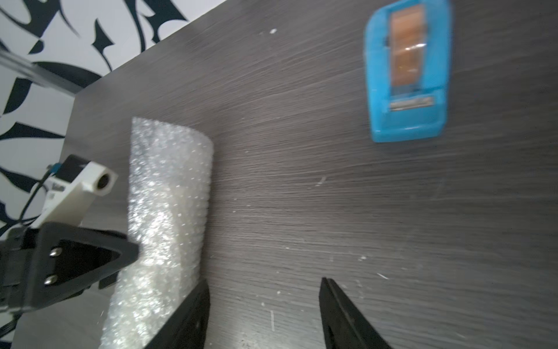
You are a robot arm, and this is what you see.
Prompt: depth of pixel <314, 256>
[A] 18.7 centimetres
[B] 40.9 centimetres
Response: A

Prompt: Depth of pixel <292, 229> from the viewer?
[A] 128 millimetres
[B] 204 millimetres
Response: B

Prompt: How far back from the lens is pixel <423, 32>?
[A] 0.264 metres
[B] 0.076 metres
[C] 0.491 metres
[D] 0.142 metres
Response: D

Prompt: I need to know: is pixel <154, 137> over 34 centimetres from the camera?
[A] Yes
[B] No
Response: B

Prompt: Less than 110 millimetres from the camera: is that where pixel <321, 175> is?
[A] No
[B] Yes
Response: A

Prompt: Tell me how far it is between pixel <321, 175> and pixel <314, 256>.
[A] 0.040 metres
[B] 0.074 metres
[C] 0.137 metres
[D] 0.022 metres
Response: B

